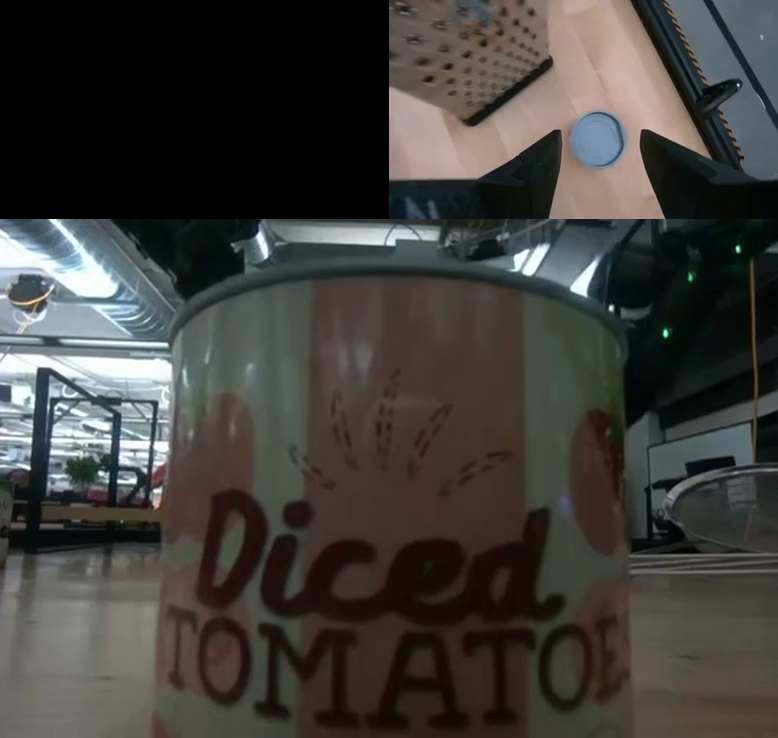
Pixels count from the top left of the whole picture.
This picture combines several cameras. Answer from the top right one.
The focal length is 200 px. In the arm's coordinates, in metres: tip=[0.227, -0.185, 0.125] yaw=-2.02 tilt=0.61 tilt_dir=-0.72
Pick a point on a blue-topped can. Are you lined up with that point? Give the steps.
Blue-topped can: pixel (597, 138)
Where the gripper would land if lowered vertically: (572, 148)
Error right in the picture ≈ 0.029 m
Error up in the picture ≈ 0.012 m
Picture right, in the arm's axes = (cos(yaw), sin(yaw)) = (cos(-2.02), sin(-2.02)) = (-0.434, -0.901)
Picture up, in the arm's axes = (-sin(yaw), cos(yaw)) = (0.901, -0.434)
Move = error right * picture right + error up * picture up = 0.029 * (-0.434, -0.901) + 0.012 * (0.901, -0.434) = (-0.002, -0.031) m
Goal = tip + move = (0.227, -0.185) + (-0.002, -0.031) = (0.225, -0.216) m
Distance to move = sqrt((-0.002)^2 + (-0.031)^2) = 0.031 m
Lined up (within 0.02 m)? 0.031 >= 0.02, so no
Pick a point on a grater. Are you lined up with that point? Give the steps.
Grater: pixel (468, 55)
Where the gripper would land if lowered vertically: (572, 148)
Error right in the picture ≈ -0.085 m
Error up in the picture ≈ 0.059 m
Picture right, in the arm's axes = (cos(yaw), sin(yaw)) = (cos(-2.02), sin(-2.02)) = (-0.434, -0.901)
Picture up, in the arm's axes = (-sin(yaw), cos(yaw)) = (0.901, -0.434)
Move = error right * picture right + error up * picture up = -0.085 * (-0.434, -0.901) + 0.059 * (0.901, -0.434) = (0.090, 0.051) m
Goal = tip + move = (0.227, -0.185) + (0.090, 0.051) = (0.317, -0.134) m
Distance to move = sqrt(0.090^2 + 0.051^2) = 0.103 m
Lined up (within 0.02 m)? 0.103 >= 0.02, so no
